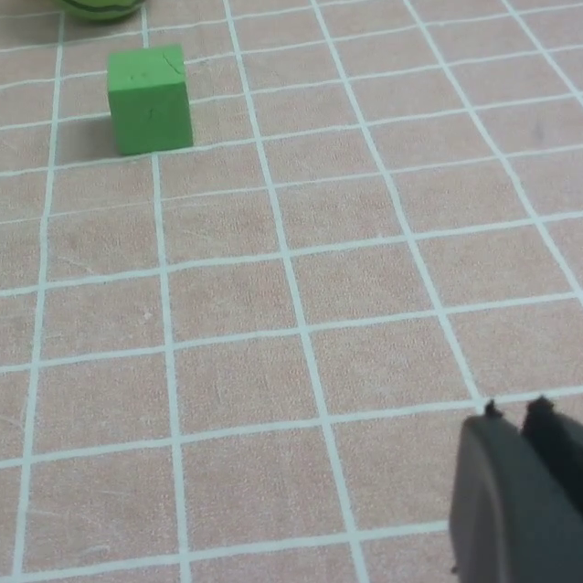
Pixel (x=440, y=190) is 0.0cm above the table.
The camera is 22.1cm above the table.
